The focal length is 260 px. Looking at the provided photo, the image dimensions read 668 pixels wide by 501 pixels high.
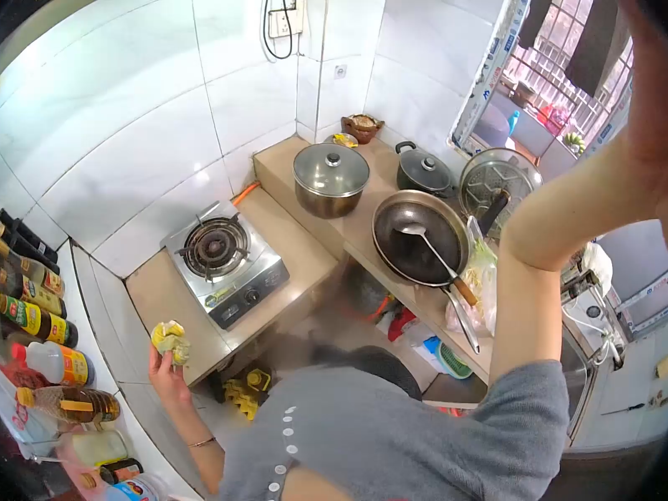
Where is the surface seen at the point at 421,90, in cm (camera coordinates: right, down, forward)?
(31.4, -55.6, 73.7)

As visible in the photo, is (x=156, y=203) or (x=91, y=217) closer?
(x=91, y=217)

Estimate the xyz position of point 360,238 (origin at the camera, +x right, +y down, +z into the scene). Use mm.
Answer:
(86, -40, 844)

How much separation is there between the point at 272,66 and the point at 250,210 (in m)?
0.55

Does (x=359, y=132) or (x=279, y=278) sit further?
(x=359, y=132)

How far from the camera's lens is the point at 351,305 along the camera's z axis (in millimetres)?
1251

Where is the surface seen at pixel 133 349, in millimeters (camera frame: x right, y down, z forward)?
(-556, 285, 514)

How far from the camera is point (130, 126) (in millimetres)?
451

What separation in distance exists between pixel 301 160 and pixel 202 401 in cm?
89.1

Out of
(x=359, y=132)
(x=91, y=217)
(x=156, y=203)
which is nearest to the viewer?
(x=91, y=217)

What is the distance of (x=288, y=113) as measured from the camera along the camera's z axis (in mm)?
861

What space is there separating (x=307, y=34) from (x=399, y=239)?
2.375 feet

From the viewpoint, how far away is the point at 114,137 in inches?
16.92

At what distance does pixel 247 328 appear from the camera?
76.5 centimetres

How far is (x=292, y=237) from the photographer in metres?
0.91

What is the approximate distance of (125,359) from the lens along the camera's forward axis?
1.443 feet

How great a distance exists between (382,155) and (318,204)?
1.319 feet

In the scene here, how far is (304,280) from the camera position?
0.85 m

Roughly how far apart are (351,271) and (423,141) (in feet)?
2.02

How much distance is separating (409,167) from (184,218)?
0.86 meters

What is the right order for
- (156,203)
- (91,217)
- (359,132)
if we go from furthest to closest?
(359,132) > (156,203) > (91,217)

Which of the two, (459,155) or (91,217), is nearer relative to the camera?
(91,217)

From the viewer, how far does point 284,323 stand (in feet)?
3.65
